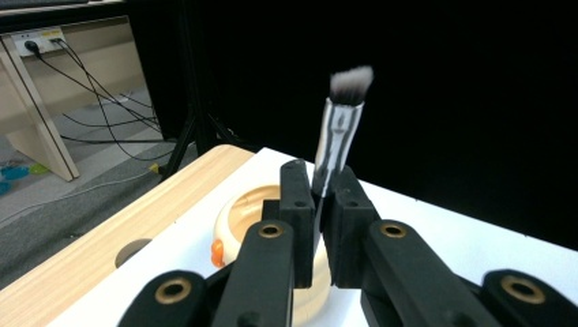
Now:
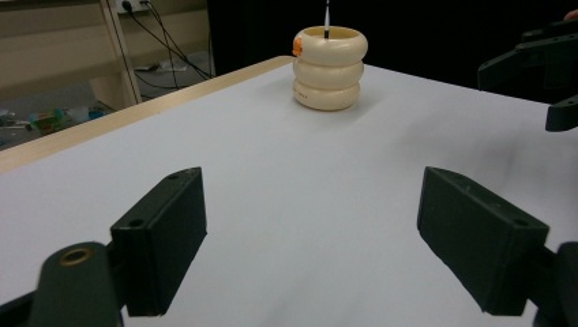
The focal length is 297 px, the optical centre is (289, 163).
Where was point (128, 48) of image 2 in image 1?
[41, 95]
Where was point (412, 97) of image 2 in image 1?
hidden
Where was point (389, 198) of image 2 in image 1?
out of view
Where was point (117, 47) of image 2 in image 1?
[26, 95]
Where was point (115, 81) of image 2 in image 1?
[30, 133]
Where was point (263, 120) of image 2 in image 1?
out of view
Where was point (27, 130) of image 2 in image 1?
out of view
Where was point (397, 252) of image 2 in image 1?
out of view
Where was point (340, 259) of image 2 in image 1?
out of view
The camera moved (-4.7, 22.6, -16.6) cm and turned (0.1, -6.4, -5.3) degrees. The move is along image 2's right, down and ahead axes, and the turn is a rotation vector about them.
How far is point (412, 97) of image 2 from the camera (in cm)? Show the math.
In image 1: hidden, so can't triangulate
Depth ≈ 48.7 cm
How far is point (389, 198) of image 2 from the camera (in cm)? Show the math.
In image 1: out of view, so can't triangulate
Depth ≈ 28.9 cm
